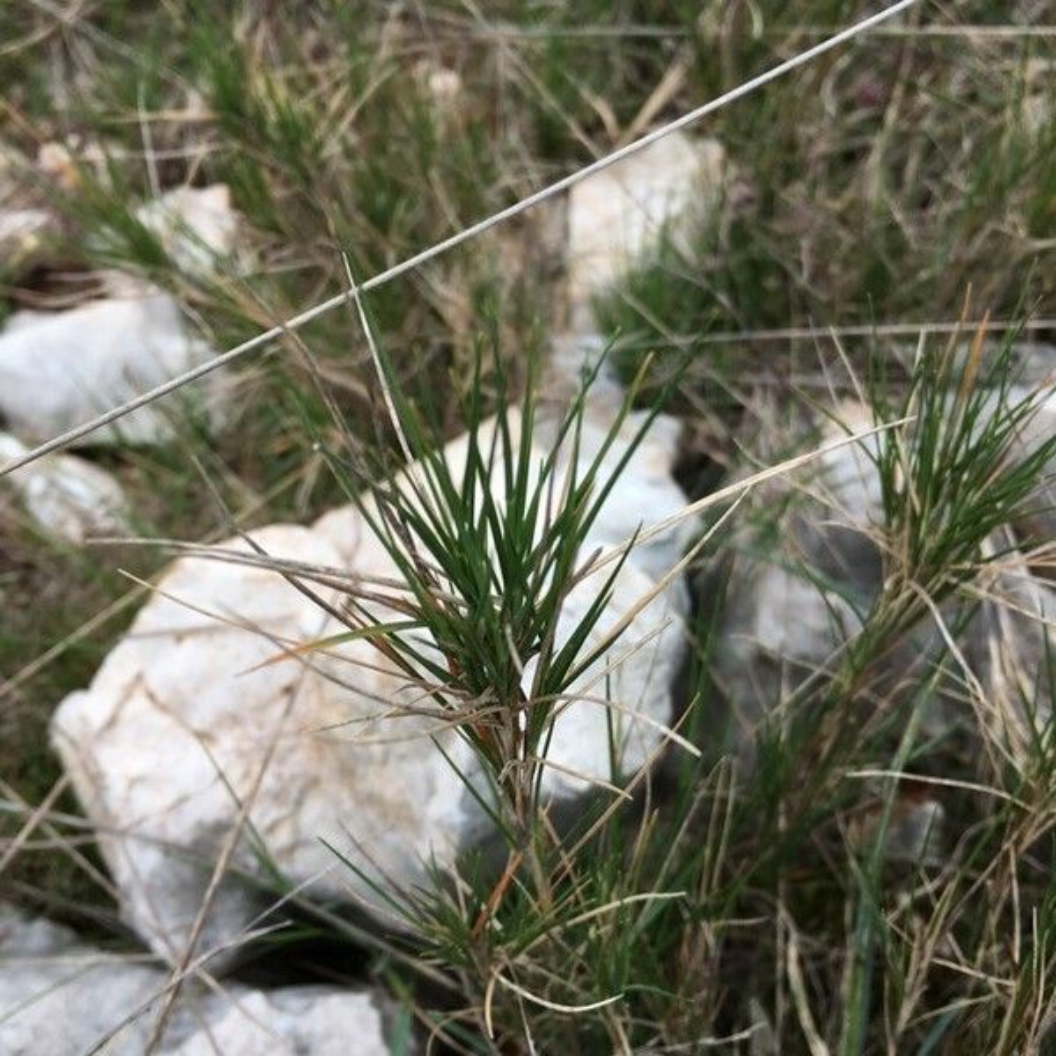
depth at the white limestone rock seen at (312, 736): 58.6 cm
